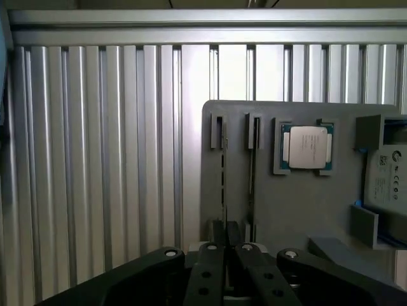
Looking at this photo, what's the depth of the hard drive at (x=389, y=179) in mm?
225
Could you estimate how far the grey holder plate at (x=298, y=210) is from the camera in mm?
265
Could you estimate how far the loose CPU at (x=306, y=147) is from the camera in mm?
249
